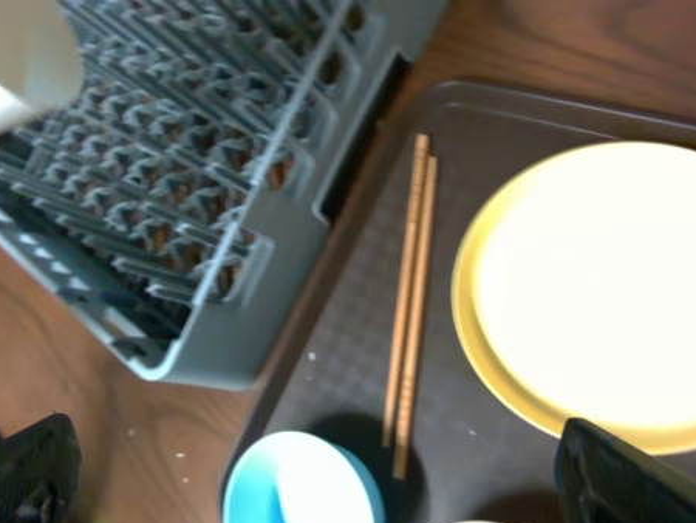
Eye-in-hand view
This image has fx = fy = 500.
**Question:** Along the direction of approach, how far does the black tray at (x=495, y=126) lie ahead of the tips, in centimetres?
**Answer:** about 31.6 cm

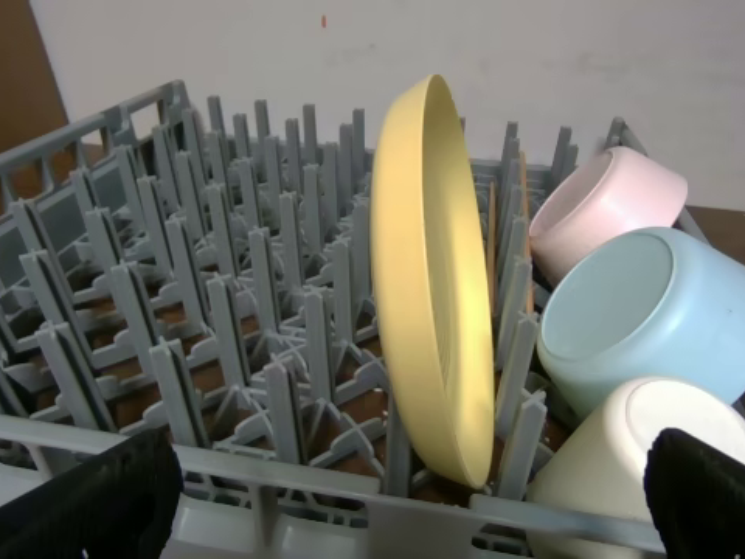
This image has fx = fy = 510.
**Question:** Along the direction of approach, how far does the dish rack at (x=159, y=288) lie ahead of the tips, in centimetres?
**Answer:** about 28.1 cm

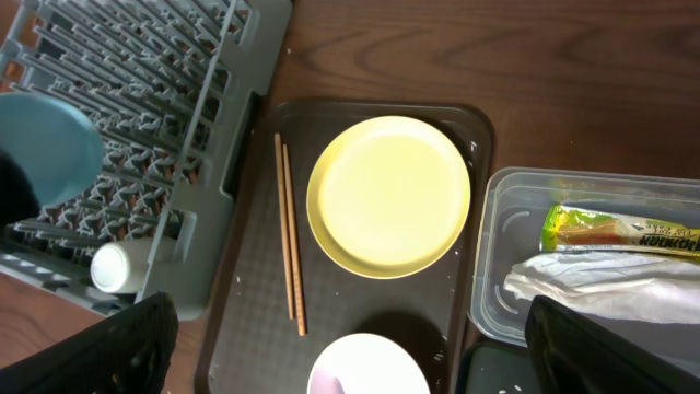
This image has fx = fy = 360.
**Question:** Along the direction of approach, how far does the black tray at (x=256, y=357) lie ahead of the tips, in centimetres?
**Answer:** about 23.1 cm

